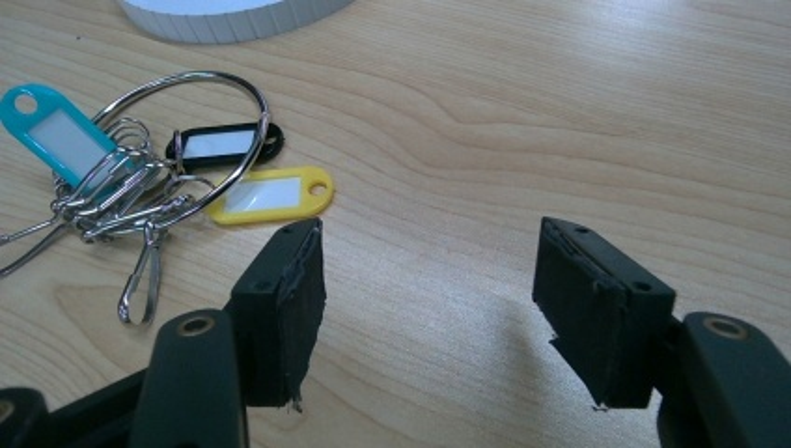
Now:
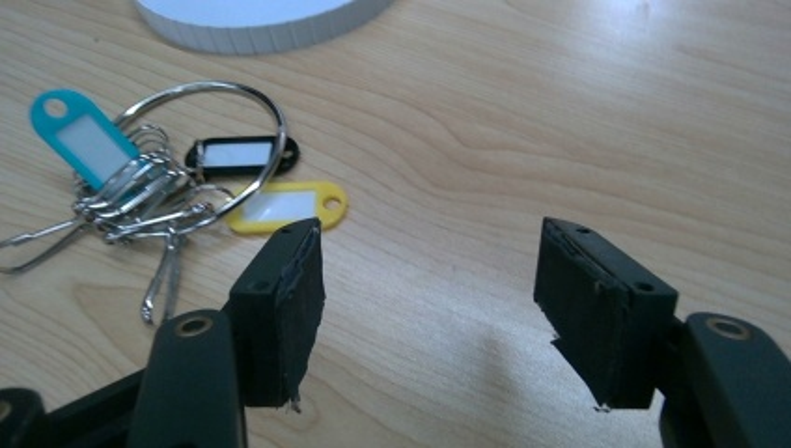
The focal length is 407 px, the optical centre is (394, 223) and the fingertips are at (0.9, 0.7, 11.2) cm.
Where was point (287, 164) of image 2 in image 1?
[271, 150]
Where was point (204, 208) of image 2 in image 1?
[184, 200]
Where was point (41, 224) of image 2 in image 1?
[22, 226]
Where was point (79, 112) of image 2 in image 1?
[52, 108]
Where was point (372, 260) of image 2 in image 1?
[361, 246]
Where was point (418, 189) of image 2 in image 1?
[409, 169]
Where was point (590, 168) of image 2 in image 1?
[594, 137]
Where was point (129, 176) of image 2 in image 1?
[107, 171]
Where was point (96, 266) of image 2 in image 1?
[77, 266]
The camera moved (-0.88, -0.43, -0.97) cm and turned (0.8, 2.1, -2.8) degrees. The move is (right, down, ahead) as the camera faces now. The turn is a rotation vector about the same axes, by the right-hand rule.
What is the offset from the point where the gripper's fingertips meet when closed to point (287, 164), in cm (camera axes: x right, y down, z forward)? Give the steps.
In image 1: (271, 150)
Lens distortion: small
With the camera's turn undone = (271, 150) rotated by (-0.8, -2.1, 2.8) degrees = (259, 149)
Shift in x = 259 - 287 = -28 px
Pixels from centre = 259 - 394 = -135 px
Depth = (focal length * move right - pixels from centre * move ahead) / shift = (407 * (-0.88) - (-135) * (-0.97)) / (-28) = (-358.16 - 130.95) / (-28) = -489.11 / (-28) = 17.5 cm
Right of the camera = (x - centre x) * depth / focal length = (287 - 394) * 17.5 / 407 = -4.6 cm
Down from the camera = (y - centre y) * depth / focal length = (164 - 223) * 17.5 / 407 = -2.5 cm
From the fingertips = (right, down, depth) - fingertips = (-4.6, -2.5, 17.5) - (0.9, 0.7, 11.2) = (-5.5, -3.2, 6.3) cm
Between the fingers? no
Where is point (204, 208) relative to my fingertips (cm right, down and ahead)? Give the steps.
In image 1: (184, 200)
Lens distortion: small
With the camera's turn undone = (184, 200) rotated by (-0.8, -2.1, 2.8) degrees = (166, 195)
Shift in x = 166 - 204 = -38 px
Pixels from centre = 166 - 394 = -228 px
Depth = (focal length * move right - pixels from centre * move ahead) / shift = (407 * (-0.88) - (-228) * (-0.97)) / (-38) = (-358.16 - 221.16) / (-38) = -579.32 / (-38) = 15.2 cm
Right of the camera = (x - centre x) * depth / focal length = (204 - 394) * 15.2 / 407 = -7.1 cm
Down from the camera = (y - centre y) * depth / focal length = (208 - 223) * 15.2 / 407 = -0.6 cm
From the fingertips = (right, down, depth) - fingertips = (-7.1, -0.6, 15.2) - (0.9, 0.7, 11.2) = (-8.0, -1.3, 4.0) cm
Between the fingers? no
